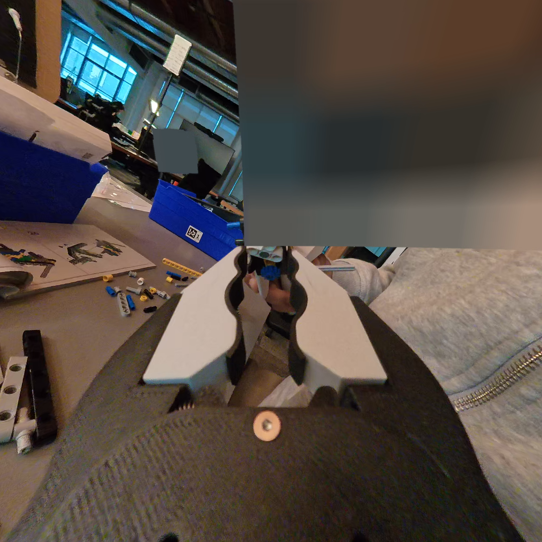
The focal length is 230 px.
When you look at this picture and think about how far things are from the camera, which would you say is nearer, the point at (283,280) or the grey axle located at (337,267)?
grey axle located at (337,267)
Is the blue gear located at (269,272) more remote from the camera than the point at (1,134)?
no
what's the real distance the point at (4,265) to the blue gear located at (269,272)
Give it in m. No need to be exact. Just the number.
0.21
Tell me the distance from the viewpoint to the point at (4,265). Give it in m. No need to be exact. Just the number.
0.18
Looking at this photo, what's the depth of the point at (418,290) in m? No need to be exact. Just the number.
0.25
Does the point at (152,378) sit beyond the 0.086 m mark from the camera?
no
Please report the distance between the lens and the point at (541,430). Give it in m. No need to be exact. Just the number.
0.12
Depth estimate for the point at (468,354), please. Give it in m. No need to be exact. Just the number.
0.17
